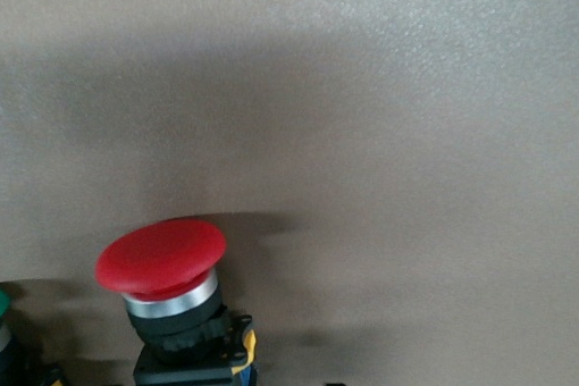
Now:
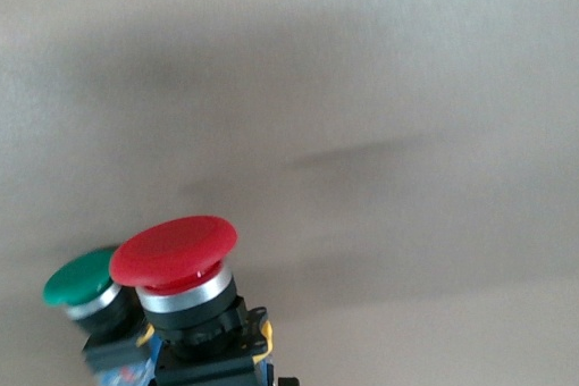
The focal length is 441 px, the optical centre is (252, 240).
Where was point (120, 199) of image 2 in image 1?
[17, 222]
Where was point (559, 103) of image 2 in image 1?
out of view
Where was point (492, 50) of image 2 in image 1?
[536, 59]
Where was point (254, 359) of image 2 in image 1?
moved
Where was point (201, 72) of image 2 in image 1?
[136, 54]
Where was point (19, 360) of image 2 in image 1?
out of view
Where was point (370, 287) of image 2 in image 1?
[349, 364]
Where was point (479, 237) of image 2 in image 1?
[496, 310]
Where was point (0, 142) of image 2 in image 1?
out of view
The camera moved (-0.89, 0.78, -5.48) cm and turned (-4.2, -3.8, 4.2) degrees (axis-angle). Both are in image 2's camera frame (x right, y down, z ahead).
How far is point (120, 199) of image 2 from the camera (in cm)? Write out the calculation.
Match in image 1: (17, 222)
Lens distortion: small
Without the rotation = (17, 222) rotated by (4.2, 3.8, -4.2) degrees = (51, 206)
Disparity in x = 51 - 120 = -69 px
Pixels from centre = 51 - 252 = -201 px
Depth = (focal length * move right - pixels from centre * move ahead) / disparity = (441 * (-0.89) - (-201) * (-5.48)) / (-69) = (-392.49 - 1101.48) / (-69) = -1493.97 / (-69) = 21.7 cm
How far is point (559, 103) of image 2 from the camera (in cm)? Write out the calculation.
Match in image 1: out of view, so can't triangulate
Depth by eye ~ 17.2 cm
